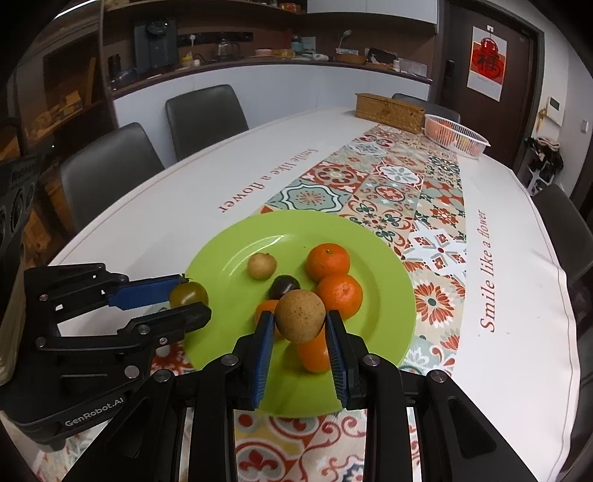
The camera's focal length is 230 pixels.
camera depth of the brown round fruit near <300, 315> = 11.0 centimetres
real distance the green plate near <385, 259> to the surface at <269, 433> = 19.5 centimetres
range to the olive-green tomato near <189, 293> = 14.0 centimetres
